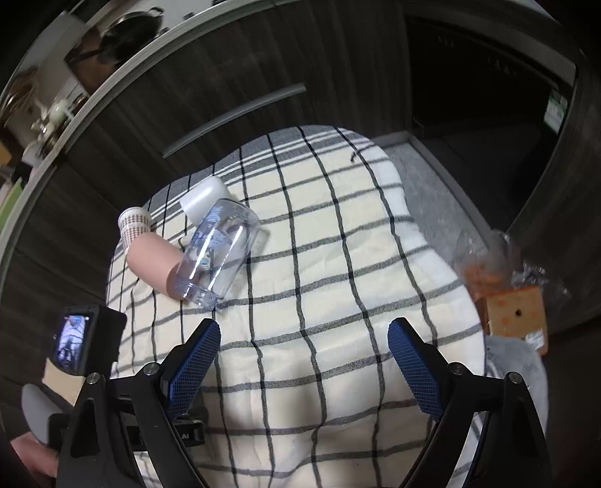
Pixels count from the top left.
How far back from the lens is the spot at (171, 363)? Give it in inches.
approx. 2.8 inches
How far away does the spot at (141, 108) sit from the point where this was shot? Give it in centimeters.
approx. 52.0 centimeters
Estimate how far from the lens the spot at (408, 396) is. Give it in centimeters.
approx. 17.0 centimeters
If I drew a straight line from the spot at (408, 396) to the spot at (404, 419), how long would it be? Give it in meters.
approx. 0.024 meters
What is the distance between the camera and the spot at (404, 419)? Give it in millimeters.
approx. 161 millimeters
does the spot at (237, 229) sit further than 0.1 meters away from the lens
yes
